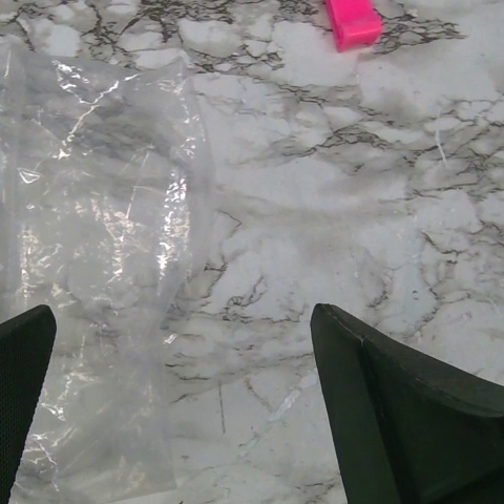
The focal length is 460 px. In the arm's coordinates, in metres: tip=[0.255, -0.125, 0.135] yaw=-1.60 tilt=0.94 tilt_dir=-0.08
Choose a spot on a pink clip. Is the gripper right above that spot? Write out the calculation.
Pink clip: pixel (356, 25)
Going straight down, the gripper lands at: (173, 301)
Gap right in the picture ≈ 0.109 m
Gap up in the picture ≈ 0.167 m
Picture right, in the arm's axes = (cos(yaw), sin(yaw)) = (cos(-1.60), sin(-1.60)) = (-0.029, -1.000)
Picture up, in the arm's axes = (-sin(yaw), cos(yaw)) = (1.000, -0.029)
Move = gap right × picture right + gap up × picture up = 0.109 × (-0.029, -1.000) + 0.167 × (1.000, -0.029) = (0.164, -0.114) m
Goal = tip + move = (0.255, -0.125) + (0.164, -0.114) = (0.419, -0.239) m
Distance to move = √(0.164² + (-0.114)²) = 0.200 m
Lined up (within 0.02 m)? 0.200 ≥ 0.02, so no
